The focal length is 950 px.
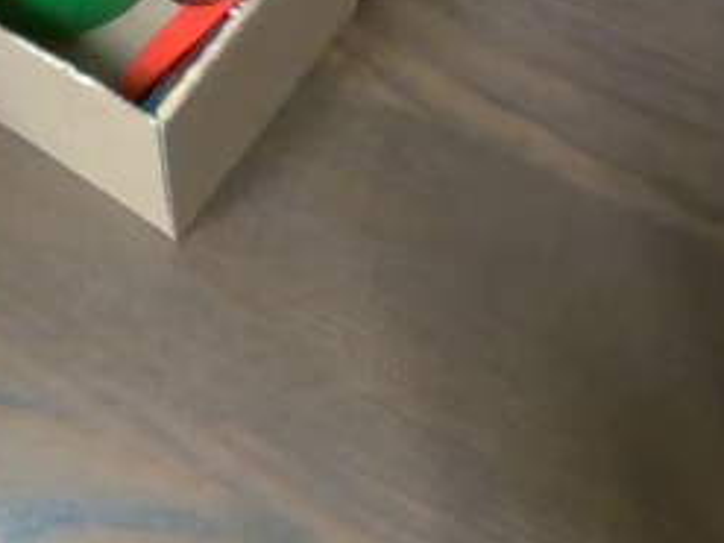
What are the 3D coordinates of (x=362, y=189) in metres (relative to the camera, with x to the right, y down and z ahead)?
(-0.001, -0.033, 0.402)

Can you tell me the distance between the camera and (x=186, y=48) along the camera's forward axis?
38.3 cm

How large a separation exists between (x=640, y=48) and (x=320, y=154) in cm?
15.0

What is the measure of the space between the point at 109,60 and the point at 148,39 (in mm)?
19

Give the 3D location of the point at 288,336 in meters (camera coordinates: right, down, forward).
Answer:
(-0.030, 0.026, 0.376)

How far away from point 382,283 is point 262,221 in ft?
0.18

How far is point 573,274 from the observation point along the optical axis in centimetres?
40.2

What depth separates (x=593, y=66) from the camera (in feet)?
1.43

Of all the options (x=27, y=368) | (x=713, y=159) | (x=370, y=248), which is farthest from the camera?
(x=713, y=159)

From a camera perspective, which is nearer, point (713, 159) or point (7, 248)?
point (7, 248)

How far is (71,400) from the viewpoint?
0.35 m

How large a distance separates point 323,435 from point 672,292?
15.5 centimetres

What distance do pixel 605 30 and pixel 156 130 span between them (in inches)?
9.14

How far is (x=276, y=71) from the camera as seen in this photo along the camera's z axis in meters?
0.37

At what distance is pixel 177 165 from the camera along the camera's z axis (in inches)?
13.00

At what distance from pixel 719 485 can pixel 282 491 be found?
0.555 feet

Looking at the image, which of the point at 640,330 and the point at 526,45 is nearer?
the point at 640,330

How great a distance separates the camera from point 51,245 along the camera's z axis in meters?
0.38

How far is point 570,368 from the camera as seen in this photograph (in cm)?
38.9

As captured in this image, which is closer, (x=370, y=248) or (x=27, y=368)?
(x=27, y=368)

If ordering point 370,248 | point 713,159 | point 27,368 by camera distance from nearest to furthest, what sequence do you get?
point 27,368, point 370,248, point 713,159

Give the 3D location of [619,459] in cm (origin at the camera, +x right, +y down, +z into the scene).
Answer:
(9.9, 7.3, 37.9)

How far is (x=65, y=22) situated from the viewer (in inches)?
15.58
